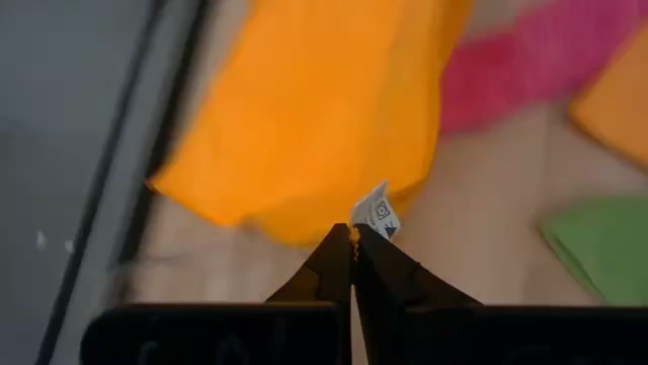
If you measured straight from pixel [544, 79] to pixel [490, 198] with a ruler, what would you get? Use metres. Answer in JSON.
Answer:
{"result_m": 0.112}
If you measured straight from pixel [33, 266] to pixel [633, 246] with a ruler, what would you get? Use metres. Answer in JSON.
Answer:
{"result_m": 0.608}
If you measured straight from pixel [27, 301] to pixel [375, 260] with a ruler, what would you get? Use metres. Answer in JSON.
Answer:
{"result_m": 0.497}
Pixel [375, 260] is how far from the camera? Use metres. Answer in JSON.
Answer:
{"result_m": 0.078}
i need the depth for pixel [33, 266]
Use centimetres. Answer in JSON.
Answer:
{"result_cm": 39.6}
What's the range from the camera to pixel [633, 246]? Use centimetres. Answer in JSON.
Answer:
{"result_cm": 24.1}
